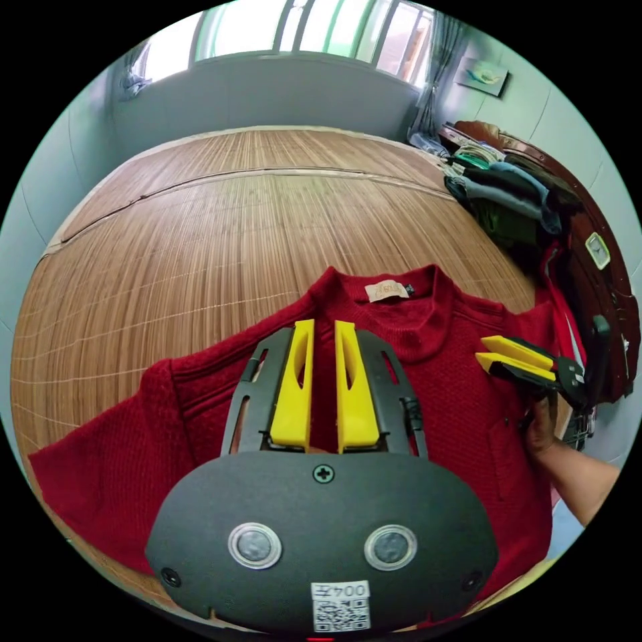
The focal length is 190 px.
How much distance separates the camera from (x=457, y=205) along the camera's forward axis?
1.470 ft

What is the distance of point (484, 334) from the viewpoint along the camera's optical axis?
0.228 m

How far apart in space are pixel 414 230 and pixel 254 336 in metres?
0.334

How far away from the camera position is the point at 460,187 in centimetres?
43.6

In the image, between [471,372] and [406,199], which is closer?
[471,372]

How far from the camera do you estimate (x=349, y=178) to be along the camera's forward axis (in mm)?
356

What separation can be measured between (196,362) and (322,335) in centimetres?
11.5

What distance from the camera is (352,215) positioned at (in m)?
0.285

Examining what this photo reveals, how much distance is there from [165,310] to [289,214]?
219mm

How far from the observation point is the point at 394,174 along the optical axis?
43.8 cm

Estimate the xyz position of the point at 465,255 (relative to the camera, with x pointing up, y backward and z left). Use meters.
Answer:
(0.151, -0.315, -0.296)

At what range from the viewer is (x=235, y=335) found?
0.533 ft

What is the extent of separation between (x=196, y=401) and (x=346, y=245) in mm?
250

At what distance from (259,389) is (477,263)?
1.514 ft

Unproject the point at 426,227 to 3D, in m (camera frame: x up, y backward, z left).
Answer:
(0.208, -0.324, -0.210)

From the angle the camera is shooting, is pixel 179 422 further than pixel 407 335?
No

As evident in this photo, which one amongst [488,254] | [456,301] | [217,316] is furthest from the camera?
[488,254]

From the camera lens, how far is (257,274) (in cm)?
20.2

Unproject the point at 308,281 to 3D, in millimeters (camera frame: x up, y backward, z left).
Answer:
(52, -209, 19)

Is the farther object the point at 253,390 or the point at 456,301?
the point at 456,301

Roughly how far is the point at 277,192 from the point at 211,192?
12.9cm

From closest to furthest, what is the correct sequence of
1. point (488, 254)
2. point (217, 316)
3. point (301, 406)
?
point (301, 406)
point (217, 316)
point (488, 254)

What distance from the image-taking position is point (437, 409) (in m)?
0.169
